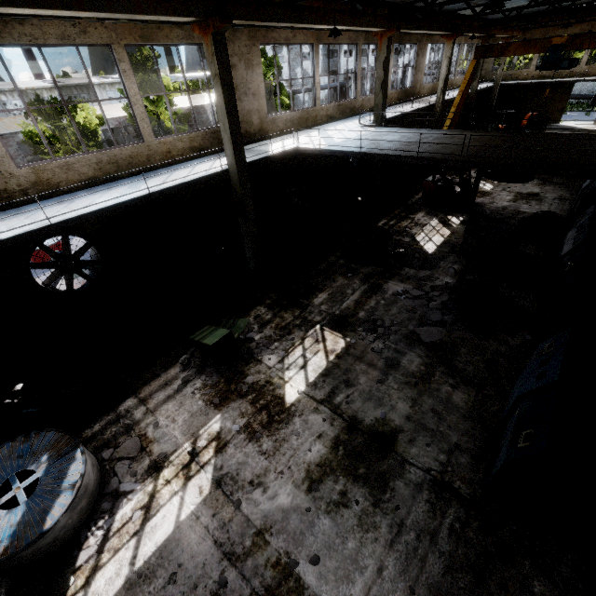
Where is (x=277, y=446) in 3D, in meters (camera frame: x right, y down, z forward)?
(-0.46, 3.26, 6.55)

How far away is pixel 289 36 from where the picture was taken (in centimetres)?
1330

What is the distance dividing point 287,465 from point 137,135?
121ft

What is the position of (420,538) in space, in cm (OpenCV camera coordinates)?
(209, 411, 509)

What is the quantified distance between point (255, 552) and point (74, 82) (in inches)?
2285

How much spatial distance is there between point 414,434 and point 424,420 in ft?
1.44

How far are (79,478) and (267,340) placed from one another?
5.23 meters

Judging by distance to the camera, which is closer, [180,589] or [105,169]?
[180,589]

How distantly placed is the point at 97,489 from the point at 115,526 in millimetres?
821

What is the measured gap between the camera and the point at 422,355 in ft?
27.1

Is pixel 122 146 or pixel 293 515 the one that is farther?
pixel 122 146

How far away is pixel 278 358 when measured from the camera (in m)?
8.59

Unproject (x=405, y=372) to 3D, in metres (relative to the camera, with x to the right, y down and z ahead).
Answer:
(2.83, 1.97, 7.84)

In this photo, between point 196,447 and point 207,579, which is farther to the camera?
point 196,447

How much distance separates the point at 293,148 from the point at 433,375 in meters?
10.2

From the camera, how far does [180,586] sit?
4840mm

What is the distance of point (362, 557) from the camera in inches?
195

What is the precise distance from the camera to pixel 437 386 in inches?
293

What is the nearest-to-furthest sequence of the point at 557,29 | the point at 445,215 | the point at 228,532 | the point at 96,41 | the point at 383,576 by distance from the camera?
the point at 383,576
the point at 228,532
the point at 96,41
the point at 445,215
the point at 557,29

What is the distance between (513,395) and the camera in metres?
6.42

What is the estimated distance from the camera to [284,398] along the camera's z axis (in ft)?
24.6

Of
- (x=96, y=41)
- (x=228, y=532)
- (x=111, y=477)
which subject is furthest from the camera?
(x=96, y=41)

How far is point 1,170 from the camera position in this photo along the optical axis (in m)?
7.97
